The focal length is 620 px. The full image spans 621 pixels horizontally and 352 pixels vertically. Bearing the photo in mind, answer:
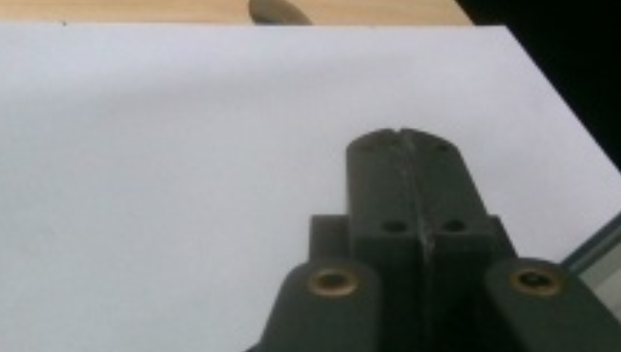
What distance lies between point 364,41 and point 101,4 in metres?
0.15

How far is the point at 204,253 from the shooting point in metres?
0.21

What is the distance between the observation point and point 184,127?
0.24 metres

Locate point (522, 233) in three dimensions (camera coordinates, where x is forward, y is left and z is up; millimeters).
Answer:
(346, -119, -32)

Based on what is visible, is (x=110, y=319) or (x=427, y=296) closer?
(x=427, y=296)

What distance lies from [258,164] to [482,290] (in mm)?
189

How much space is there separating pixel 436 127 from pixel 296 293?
0.30m

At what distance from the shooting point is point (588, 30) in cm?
93.2

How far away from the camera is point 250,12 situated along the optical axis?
1.159 ft

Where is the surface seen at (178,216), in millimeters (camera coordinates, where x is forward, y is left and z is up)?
(216, 45, -13)

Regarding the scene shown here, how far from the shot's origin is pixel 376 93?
34.0 centimetres

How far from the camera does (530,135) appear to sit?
0.43 meters

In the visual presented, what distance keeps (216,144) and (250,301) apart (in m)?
0.07

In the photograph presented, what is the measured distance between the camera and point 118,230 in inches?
7.83

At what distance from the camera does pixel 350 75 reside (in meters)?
0.33

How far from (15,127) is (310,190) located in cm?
11.5

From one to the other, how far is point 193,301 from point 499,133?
10.50 inches

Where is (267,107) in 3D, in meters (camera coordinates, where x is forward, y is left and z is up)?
(0.277, 0.019, 0.031)

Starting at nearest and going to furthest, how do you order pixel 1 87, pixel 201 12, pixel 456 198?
pixel 456 198
pixel 1 87
pixel 201 12

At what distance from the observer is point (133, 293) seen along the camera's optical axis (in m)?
0.19

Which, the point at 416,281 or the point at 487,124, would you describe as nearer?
the point at 416,281

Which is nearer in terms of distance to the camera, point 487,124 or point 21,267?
point 21,267

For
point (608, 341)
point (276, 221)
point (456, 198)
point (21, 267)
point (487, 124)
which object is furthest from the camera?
point (487, 124)
